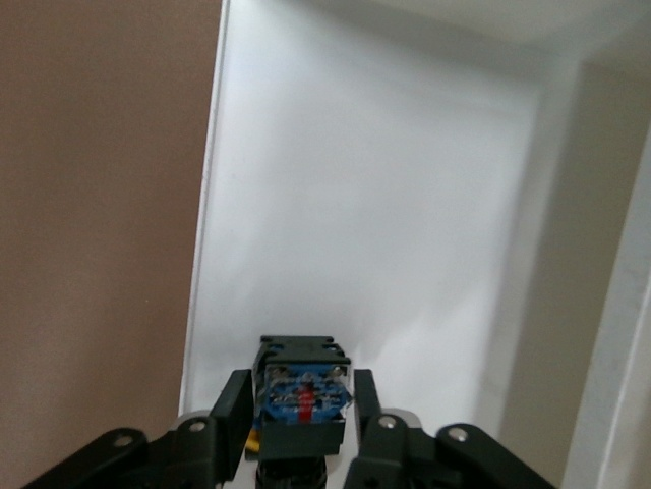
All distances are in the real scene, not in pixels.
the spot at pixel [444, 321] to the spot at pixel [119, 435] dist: 14.4 centimeters.
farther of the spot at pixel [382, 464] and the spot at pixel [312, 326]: The spot at pixel [312, 326].
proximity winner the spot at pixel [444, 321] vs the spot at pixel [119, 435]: The spot at pixel [119, 435].
